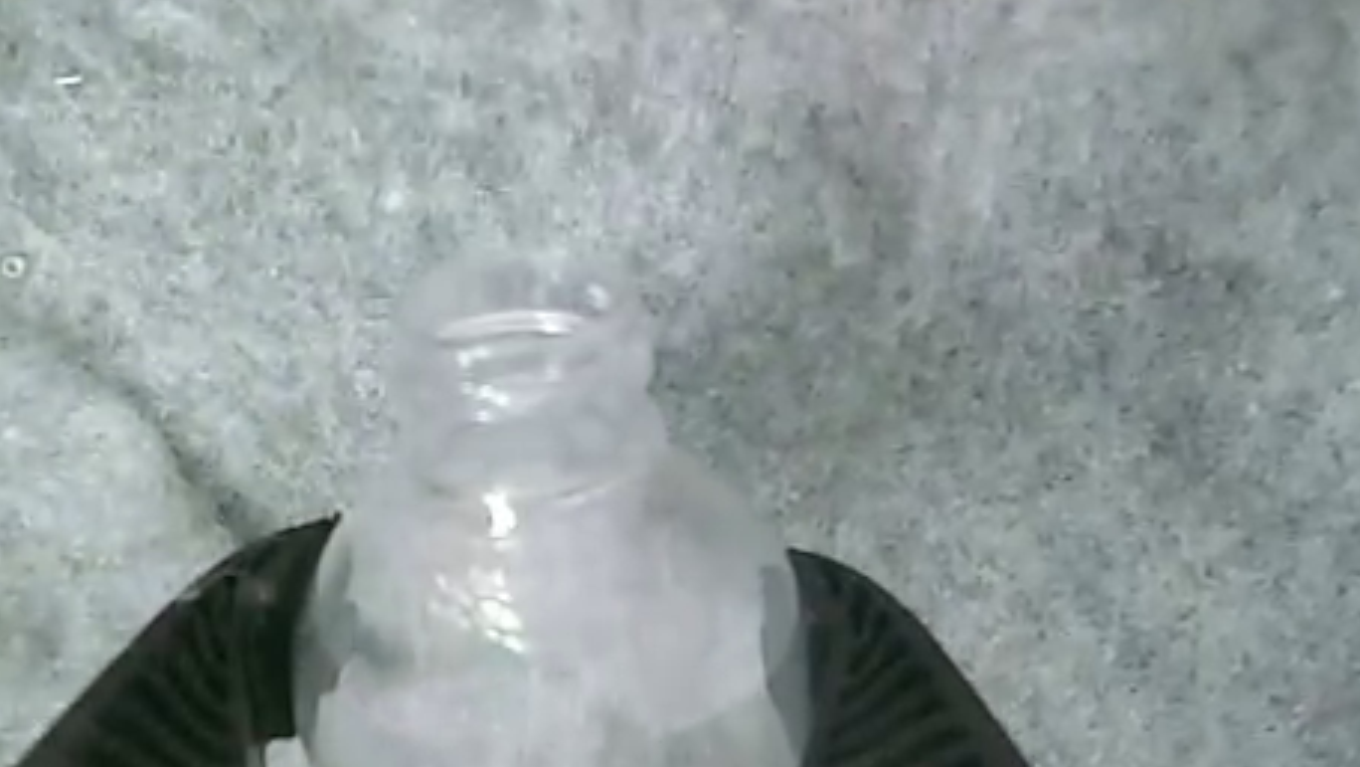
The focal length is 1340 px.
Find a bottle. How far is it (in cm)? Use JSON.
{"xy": [547, 675], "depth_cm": 11.4}
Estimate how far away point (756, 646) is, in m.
0.12
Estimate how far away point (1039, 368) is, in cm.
17.7
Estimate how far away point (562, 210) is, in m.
0.17
